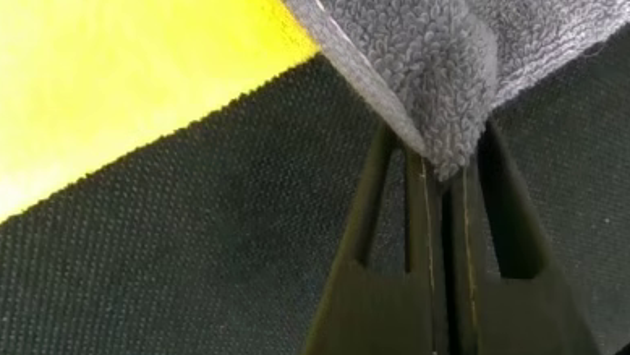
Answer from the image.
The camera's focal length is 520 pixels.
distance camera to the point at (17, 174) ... 0.11 m
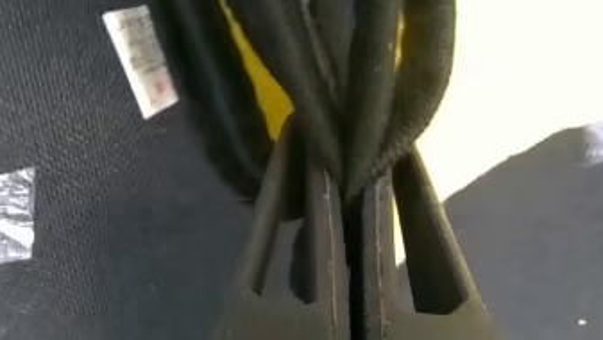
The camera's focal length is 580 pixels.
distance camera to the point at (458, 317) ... 0.09 m
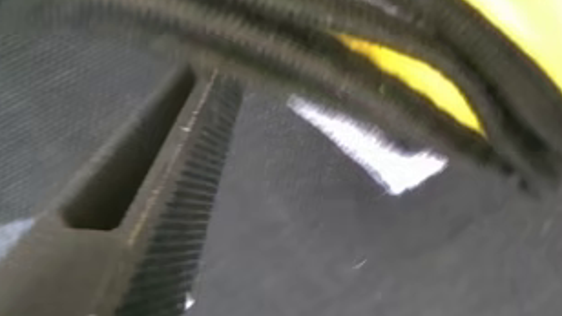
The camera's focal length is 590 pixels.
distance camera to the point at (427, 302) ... 0.19 m
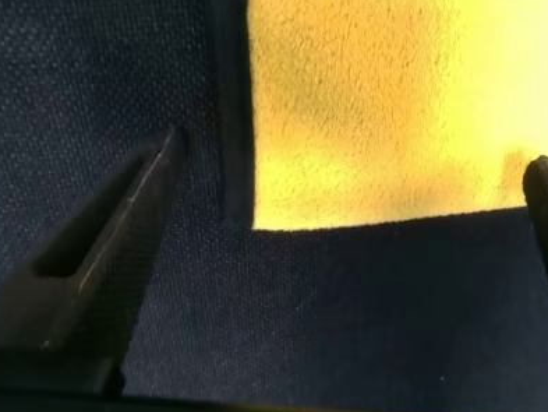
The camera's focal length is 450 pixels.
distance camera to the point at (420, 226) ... 0.15 m
